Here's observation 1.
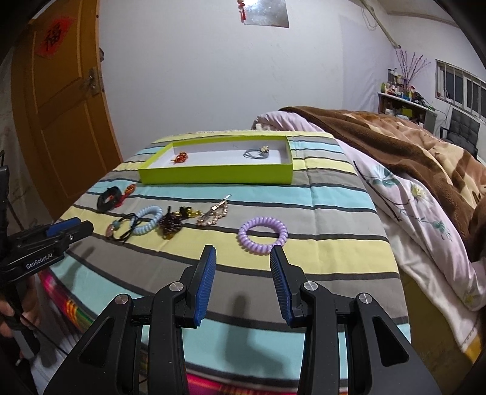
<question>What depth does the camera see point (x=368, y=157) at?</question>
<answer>42.3 centimeters</answer>
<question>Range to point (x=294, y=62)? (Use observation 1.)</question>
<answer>117.9 centimeters</answer>
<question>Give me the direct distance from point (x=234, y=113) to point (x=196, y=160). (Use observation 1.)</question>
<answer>112.7 centimeters</answer>
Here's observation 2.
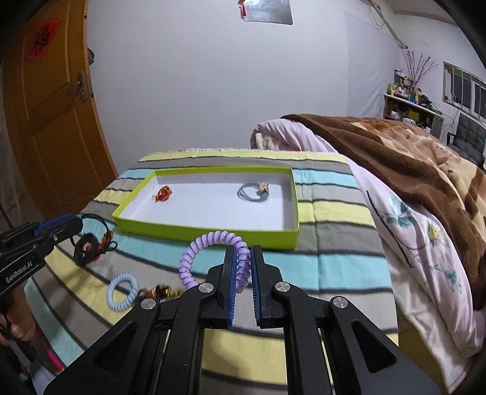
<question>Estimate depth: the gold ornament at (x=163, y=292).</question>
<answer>17.3 centimeters</answer>
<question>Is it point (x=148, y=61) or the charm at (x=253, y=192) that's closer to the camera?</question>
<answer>the charm at (x=253, y=192)</answer>
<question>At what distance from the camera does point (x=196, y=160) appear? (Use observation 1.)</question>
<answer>38.8 centimeters</answer>
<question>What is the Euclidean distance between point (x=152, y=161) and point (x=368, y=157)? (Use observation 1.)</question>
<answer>54.9 centimeters</answer>
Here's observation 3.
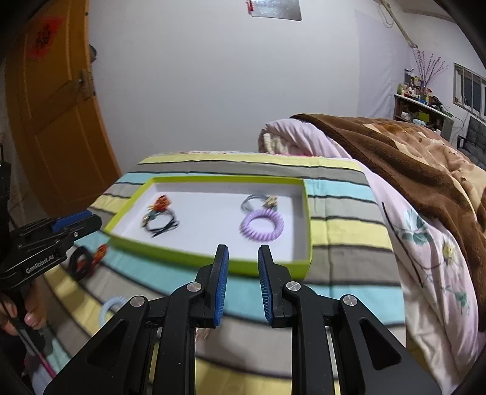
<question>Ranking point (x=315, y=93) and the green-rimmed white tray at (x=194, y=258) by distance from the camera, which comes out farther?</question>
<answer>point (x=315, y=93)</answer>
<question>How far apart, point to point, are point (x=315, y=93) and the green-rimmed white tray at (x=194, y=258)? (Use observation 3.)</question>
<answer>152.2 centimeters</answer>
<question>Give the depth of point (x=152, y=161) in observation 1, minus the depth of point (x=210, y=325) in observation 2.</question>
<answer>29.0 centimeters</answer>
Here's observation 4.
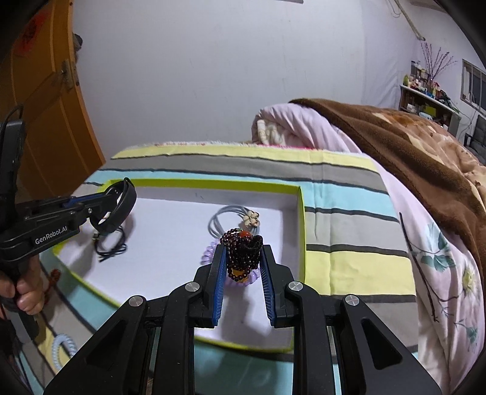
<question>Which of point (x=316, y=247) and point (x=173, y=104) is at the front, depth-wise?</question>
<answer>point (x=316, y=247)</answer>
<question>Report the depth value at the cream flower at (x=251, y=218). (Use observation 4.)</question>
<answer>17.8 centimeters</answer>
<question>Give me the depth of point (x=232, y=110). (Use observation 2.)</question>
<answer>122.9 centimeters</answer>
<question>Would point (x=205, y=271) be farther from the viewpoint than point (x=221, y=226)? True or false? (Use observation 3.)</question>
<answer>false</answer>
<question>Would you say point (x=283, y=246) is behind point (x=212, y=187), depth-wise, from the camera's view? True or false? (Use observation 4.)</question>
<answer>false</answer>
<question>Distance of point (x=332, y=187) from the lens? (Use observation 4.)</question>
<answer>22.0 centimeters</answer>
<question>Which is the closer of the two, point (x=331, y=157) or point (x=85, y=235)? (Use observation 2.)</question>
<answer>point (x=85, y=235)</answer>
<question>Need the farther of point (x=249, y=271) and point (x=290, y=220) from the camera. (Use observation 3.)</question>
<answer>point (x=290, y=220)</answer>
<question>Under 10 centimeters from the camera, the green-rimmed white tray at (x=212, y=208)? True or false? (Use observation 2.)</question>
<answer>false</answer>
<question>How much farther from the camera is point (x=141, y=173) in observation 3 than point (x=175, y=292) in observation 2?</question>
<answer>24.9 centimeters</answer>
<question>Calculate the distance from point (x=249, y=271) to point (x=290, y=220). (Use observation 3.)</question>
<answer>10.1 centimeters</answer>
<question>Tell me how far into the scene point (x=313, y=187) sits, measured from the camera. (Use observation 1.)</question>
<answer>26.4 centimeters</answer>
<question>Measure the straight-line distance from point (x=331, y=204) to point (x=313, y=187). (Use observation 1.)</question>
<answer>4.4 centimeters</answer>
